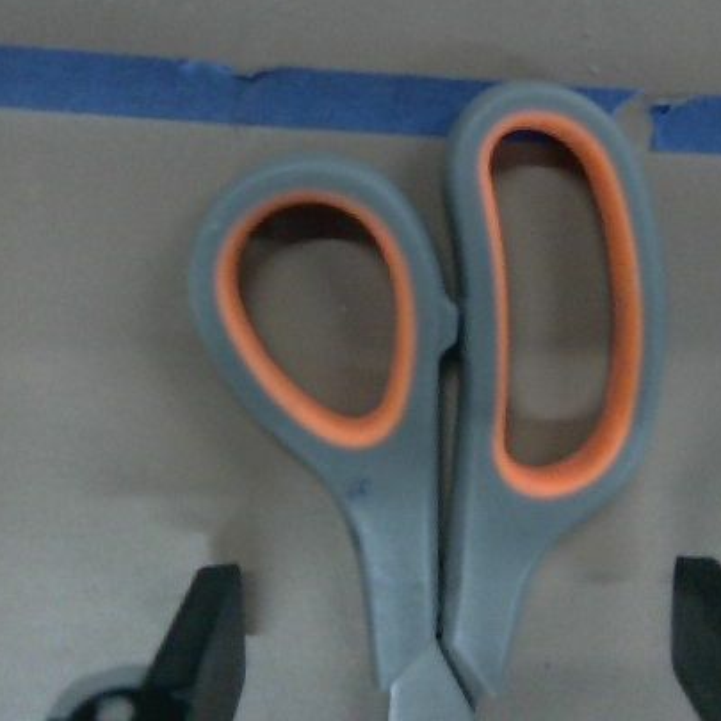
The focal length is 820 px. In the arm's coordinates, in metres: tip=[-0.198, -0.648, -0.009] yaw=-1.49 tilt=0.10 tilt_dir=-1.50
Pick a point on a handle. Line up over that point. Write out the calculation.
Handle: pixel (513, 508)
Where the gripper would land: (454, 597)
Error right in the image ≈ 0.008 m
Error up in the image ≈ 0.022 m
Image right, in the arm's axes = (cos(yaw), sin(yaw)) = (cos(-1.49), sin(-1.49)) = (0.081, -0.997)
Image up, in the arm's axes = (-sin(yaw), cos(yaw)) = (0.997, 0.081)
Move = error right × image right + error up × image up = 0.008 × (0.081, -0.997) + 0.022 × (0.997, 0.081) = (0.023, -0.006) m
Target = tip + move = (-0.198, -0.648) + (0.023, -0.006) = (-0.175, -0.654) m
Length of the move = √(0.023² + (-0.006)²) = 0.024 m
Lined up already (within 0.02 m)? 0.024 ≥ 0.02, so no
